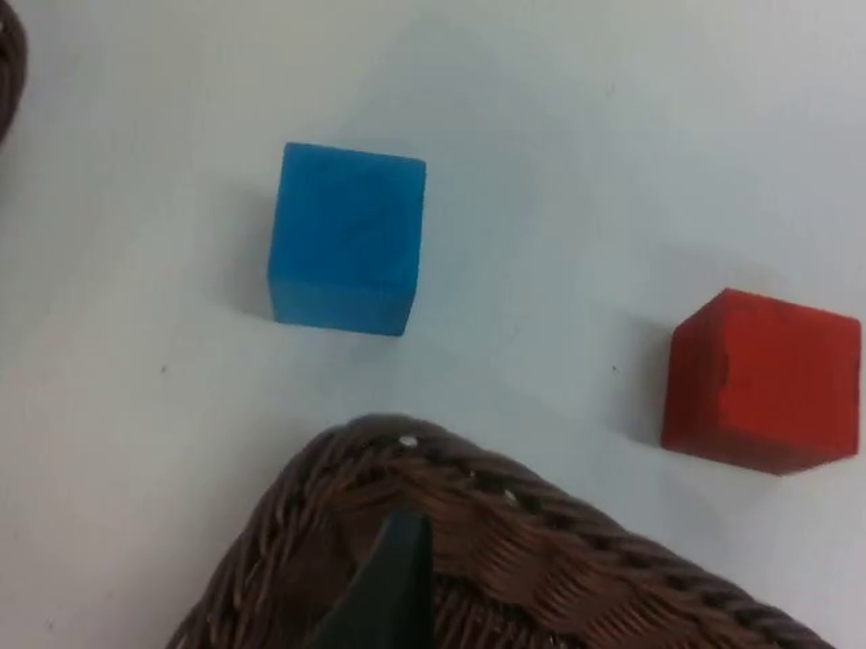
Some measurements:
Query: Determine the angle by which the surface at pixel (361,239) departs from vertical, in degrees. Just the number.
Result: 89
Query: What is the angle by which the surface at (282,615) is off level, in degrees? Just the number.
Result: 74
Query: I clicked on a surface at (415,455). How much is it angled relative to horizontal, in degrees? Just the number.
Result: 8
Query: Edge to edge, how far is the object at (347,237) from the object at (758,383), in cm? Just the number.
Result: 10.3
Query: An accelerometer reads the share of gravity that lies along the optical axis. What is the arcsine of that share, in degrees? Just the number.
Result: 70
